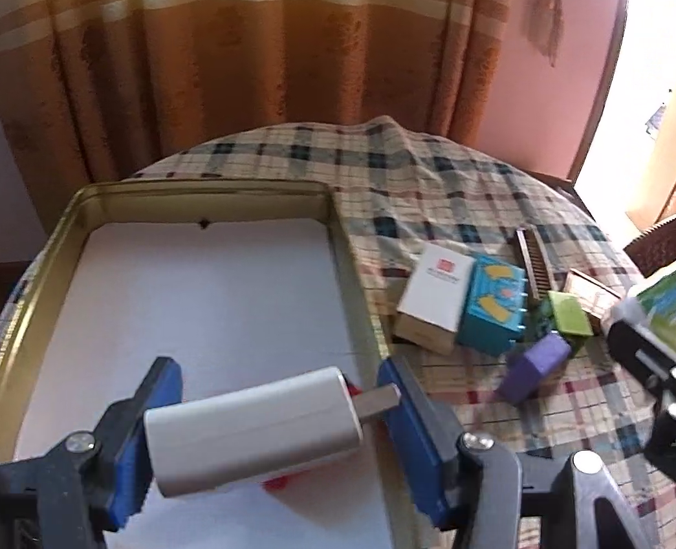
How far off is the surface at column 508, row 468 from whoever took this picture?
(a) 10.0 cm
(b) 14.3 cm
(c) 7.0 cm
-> (c) 7.0 cm
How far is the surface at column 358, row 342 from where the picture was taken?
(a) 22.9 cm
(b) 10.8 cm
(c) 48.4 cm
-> (a) 22.9 cm
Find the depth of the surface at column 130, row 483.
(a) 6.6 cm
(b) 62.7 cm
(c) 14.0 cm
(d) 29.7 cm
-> (a) 6.6 cm
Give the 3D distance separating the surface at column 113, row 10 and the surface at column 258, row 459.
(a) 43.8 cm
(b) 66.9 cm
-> (b) 66.9 cm
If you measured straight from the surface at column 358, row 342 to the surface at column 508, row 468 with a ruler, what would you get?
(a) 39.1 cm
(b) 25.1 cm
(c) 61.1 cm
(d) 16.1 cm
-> (d) 16.1 cm
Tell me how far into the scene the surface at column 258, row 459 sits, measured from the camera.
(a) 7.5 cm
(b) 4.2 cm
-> (a) 7.5 cm
